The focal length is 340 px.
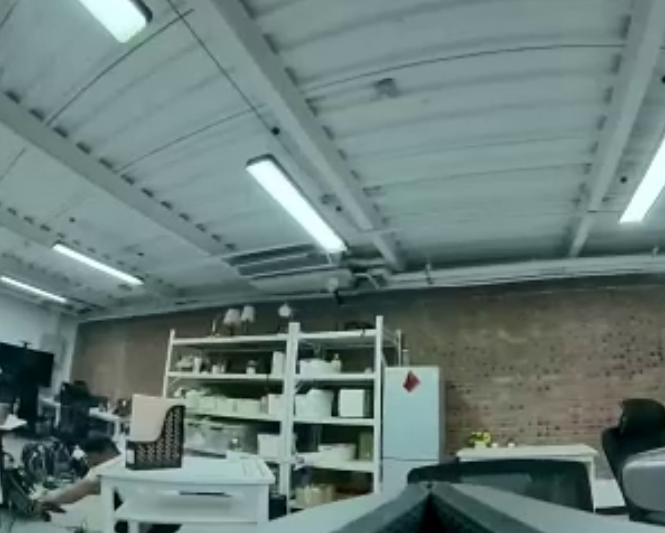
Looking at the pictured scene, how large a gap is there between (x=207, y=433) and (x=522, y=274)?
12.215ft

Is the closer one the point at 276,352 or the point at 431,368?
the point at 431,368

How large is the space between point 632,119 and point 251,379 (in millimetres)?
3972

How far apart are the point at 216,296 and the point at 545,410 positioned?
443.8 centimetres

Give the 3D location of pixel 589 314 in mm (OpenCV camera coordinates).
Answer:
(2565, 437, 2732)

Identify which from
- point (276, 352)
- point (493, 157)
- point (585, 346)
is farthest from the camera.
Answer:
point (276, 352)

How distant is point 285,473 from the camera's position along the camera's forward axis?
9.527 feet

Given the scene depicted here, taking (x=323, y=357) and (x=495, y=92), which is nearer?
(x=495, y=92)

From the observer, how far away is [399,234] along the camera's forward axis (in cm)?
337.8

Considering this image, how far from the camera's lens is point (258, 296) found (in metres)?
4.60

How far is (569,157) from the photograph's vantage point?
6.645ft

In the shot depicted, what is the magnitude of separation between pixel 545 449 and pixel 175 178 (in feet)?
13.27

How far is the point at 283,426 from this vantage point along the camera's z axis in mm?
3117

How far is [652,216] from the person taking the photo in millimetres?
2290

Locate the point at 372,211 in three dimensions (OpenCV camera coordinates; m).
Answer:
(0.341, -0.485, 2.973)

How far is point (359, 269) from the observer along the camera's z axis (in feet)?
12.03

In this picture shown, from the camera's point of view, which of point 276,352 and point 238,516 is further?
point 276,352

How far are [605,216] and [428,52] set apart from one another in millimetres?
2240

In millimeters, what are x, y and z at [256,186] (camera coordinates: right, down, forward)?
(-652, -672, 2950)

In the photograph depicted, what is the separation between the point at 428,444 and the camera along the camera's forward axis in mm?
2497

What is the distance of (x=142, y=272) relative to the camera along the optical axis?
16.279 feet

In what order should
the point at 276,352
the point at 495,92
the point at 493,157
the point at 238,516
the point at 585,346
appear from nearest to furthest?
the point at 238,516 → the point at 495,92 → the point at 493,157 → the point at 585,346 → the point at 276,352

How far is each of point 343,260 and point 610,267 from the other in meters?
2.78
